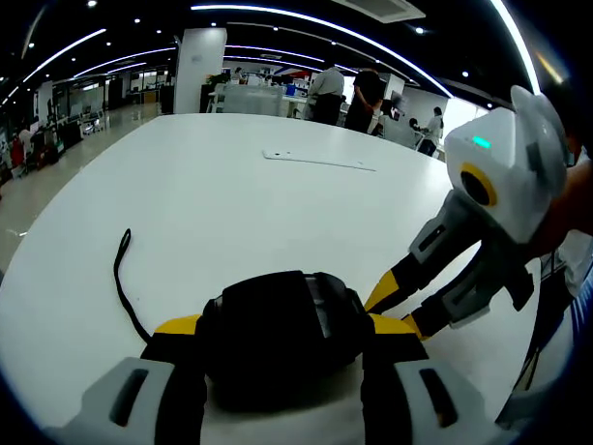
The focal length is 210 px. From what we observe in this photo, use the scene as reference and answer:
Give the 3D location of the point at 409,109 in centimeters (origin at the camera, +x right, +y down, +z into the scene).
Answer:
(370.4, -368.7, 517.6)

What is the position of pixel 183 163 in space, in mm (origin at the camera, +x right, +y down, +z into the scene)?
(-213, -113, 332)

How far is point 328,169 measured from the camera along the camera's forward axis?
428mm

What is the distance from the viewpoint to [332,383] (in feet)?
0.365

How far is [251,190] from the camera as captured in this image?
0.294 metres

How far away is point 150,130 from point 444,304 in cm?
80.2

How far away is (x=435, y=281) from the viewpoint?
8.47 inches

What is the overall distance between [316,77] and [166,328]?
3.165 meters

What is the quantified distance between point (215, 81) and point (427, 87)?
243.23 inches

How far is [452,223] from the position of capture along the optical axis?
122 millimetres

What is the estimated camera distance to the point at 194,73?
3544 millimetres

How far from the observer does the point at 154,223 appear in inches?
7.78

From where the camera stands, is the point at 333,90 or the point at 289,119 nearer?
the point at 289,119

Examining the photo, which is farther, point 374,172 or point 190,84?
point 190,84

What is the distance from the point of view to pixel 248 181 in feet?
1.032

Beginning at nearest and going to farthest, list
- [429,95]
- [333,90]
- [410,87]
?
[333,90] → [429,95] → [410,87]

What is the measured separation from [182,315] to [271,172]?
11.13 inches

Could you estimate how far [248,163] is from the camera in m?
0.370

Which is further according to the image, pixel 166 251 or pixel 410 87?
pixel 410 87

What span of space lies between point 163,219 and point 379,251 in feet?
0.881

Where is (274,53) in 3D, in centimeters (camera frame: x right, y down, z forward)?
(-67.5, -531.2, 476.5)

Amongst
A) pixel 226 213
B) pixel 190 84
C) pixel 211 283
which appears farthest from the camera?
pixel 190 84

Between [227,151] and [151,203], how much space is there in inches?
9.04
